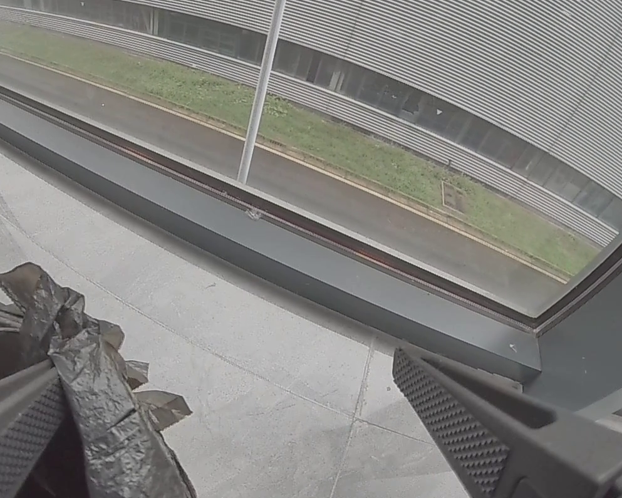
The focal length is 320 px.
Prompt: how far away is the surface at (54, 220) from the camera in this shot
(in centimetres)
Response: 37.5cm

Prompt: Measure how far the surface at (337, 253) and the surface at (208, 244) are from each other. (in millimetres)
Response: 177mm

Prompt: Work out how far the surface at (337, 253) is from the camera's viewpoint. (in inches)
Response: 17.9in

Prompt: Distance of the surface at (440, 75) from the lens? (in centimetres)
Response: 31.1cm

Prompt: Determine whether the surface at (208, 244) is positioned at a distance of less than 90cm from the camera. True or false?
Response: true

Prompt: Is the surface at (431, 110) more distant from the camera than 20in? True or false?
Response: false

